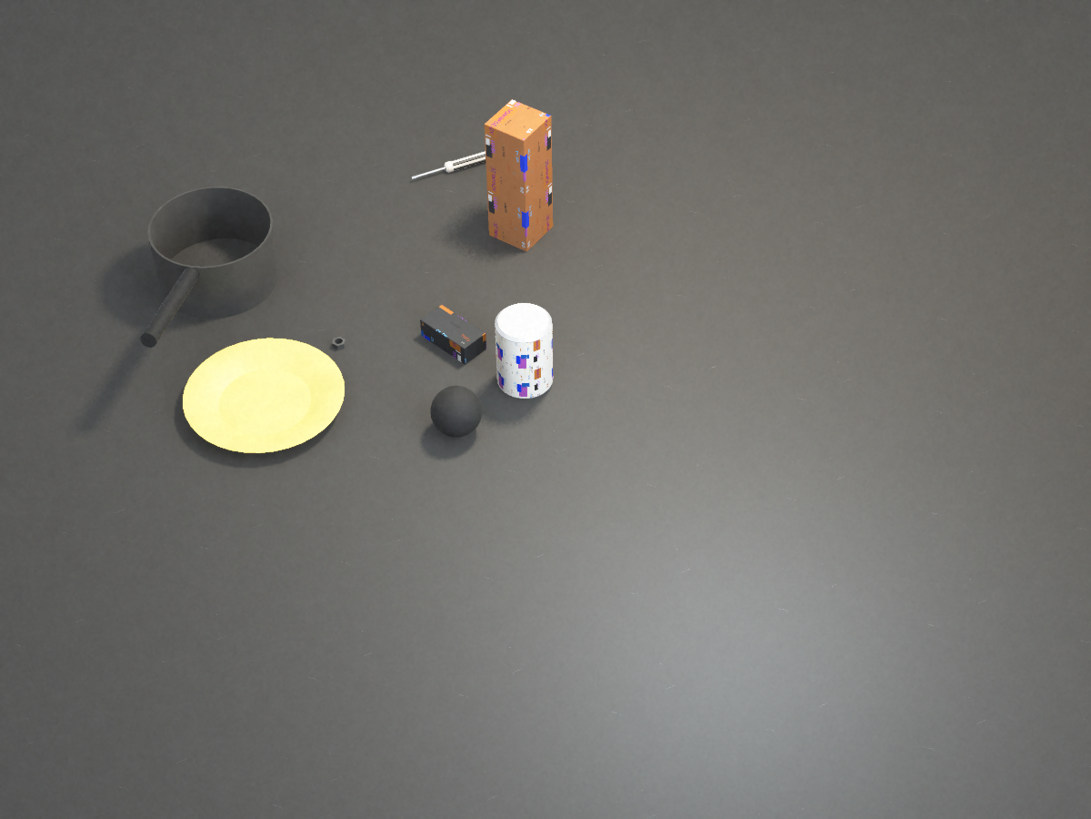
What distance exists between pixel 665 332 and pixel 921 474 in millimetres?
412

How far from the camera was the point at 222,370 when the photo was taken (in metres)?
2.862

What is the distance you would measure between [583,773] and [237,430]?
693mm

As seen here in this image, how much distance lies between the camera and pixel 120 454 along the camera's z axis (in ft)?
9.097

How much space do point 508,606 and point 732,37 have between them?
46.93 inches

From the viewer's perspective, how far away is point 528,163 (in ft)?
9.617

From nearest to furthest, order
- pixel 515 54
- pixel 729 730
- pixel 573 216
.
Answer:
pixel 729 730 → pixel 573 216 → pixel 515 54

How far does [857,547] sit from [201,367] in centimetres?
89.6

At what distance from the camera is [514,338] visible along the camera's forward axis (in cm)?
275.5

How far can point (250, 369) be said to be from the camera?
2871mm

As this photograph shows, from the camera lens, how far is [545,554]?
264.3 centimetres

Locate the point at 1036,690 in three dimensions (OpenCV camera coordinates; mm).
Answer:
(568, 324, 2488)

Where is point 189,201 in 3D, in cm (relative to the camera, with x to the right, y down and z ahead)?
(-49.6, -29.0, 300.1)

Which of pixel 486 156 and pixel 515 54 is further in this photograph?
pixel 515 54

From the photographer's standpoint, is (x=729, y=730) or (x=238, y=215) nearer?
(x=729, y=730)

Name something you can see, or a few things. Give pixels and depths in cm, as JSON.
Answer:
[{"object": "box", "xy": [519, 175], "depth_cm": 294.2}]

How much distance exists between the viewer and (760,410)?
2.810 m

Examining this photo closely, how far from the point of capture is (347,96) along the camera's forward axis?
10.801ft
